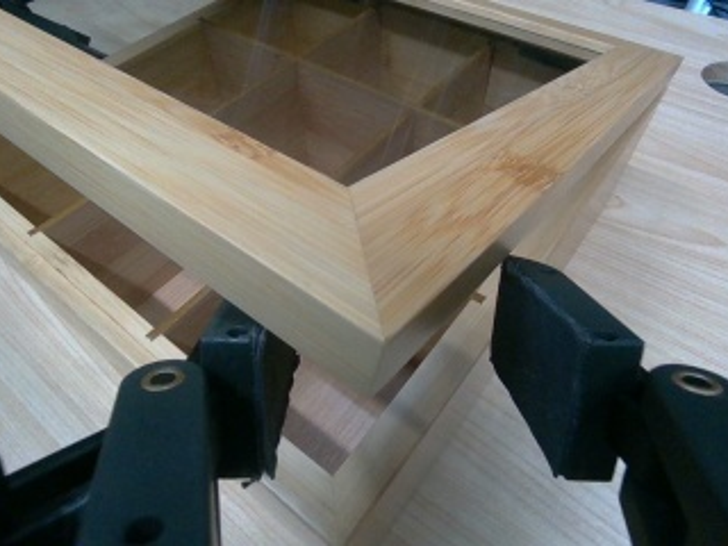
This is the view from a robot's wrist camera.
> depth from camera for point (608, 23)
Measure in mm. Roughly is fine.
401 millimetres
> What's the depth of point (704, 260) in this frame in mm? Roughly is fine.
253 millimetres
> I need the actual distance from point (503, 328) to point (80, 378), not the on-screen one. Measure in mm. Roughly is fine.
202 millimetres
